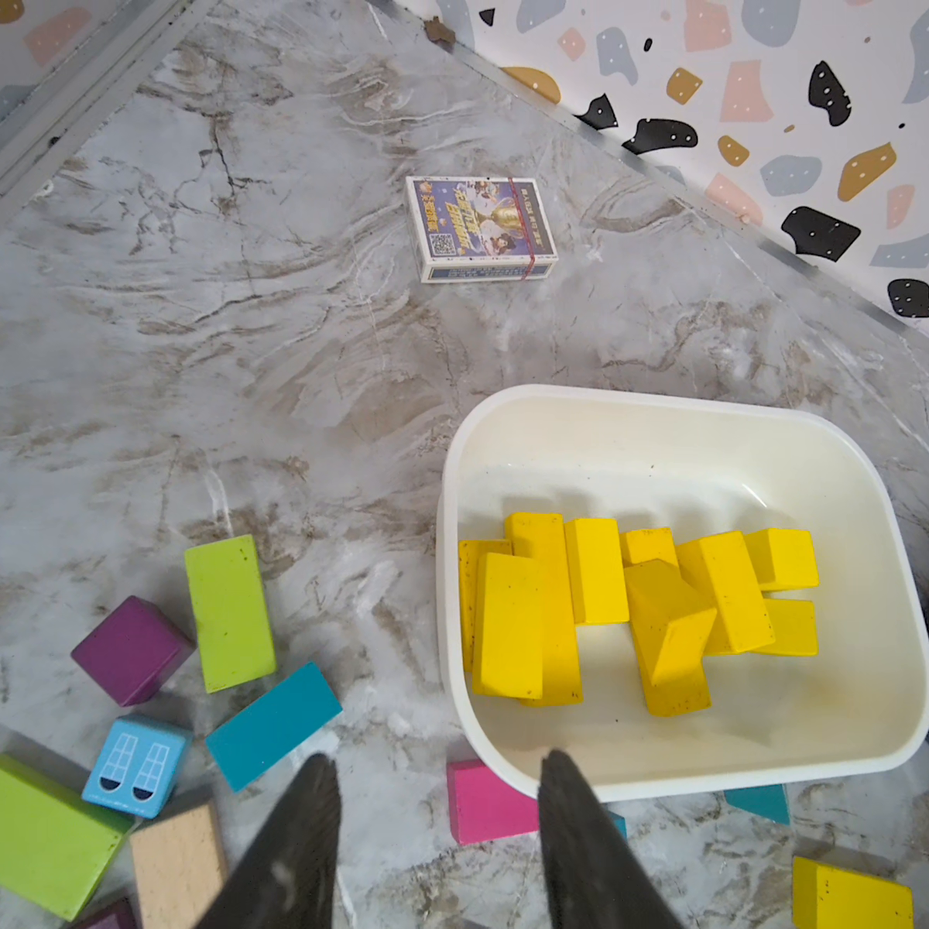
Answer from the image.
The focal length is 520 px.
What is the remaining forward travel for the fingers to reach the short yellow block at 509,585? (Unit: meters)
0.132 meters.
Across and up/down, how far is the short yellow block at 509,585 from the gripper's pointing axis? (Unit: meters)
Right by 0.031 meters and down by 0.060 meters.
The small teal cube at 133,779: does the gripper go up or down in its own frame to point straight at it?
Down.
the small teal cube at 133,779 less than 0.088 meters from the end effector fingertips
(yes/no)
No.
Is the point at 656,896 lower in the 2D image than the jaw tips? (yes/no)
Yes.
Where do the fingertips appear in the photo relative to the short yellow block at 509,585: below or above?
Below.
